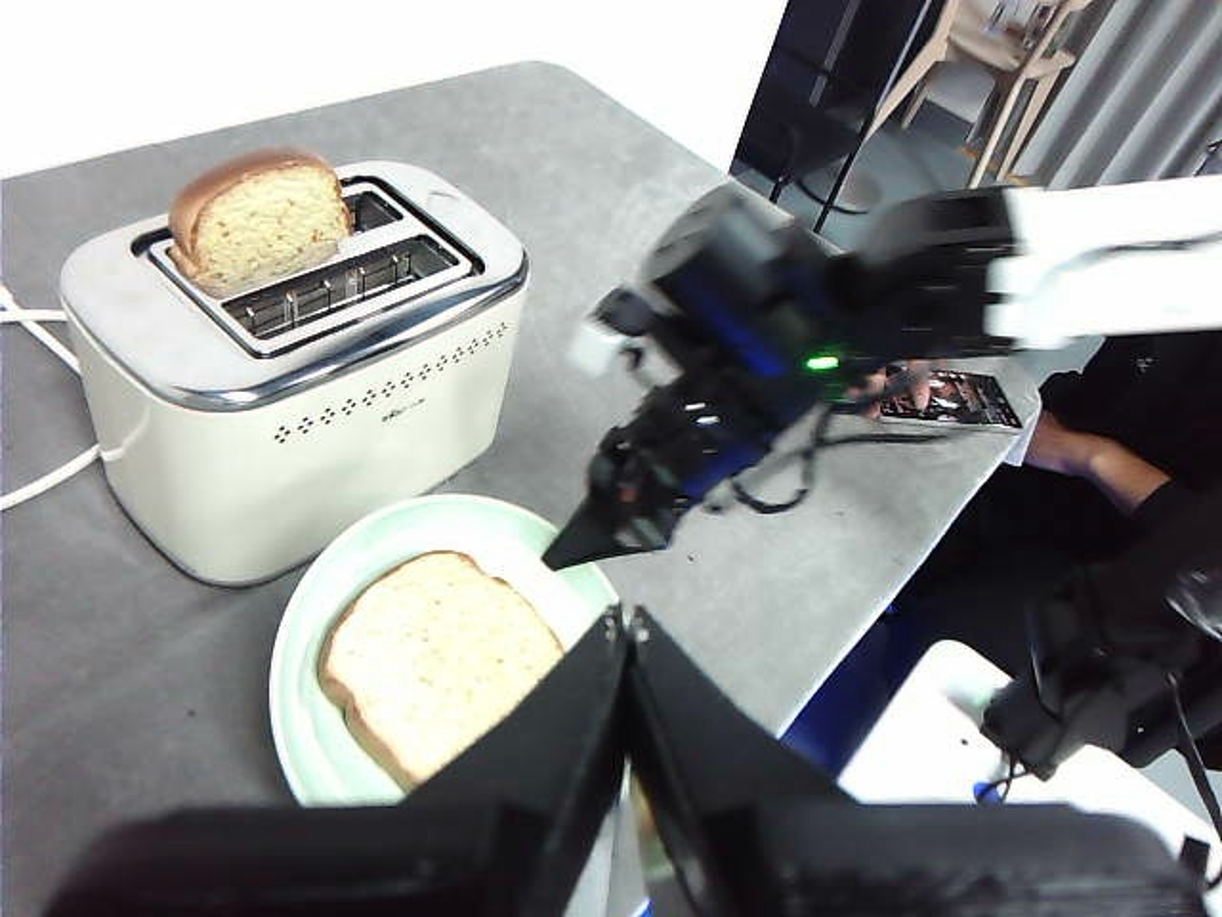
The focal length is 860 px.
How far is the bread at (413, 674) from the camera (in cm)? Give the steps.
Real size ~ 12.9 cm
Endpoints: (353, 735), (504, 583)
Size in the image = sqrt((504 - 353)**2 + (735 - 583)**2) = 214 px
Depth = focal length * real size / size in the image = 860 * 12.9 / 214 = 51.8 cm
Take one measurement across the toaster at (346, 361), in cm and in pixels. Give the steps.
Real size ~ 25.3 cm
Endpoints: (97, 429), (519, 315)
Size in the image = sqrt((519 - 97)**2 + (429 - 315)**2) = 437 px
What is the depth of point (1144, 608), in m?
0.499
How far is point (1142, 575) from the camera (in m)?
0.504
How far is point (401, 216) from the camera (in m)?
0.550
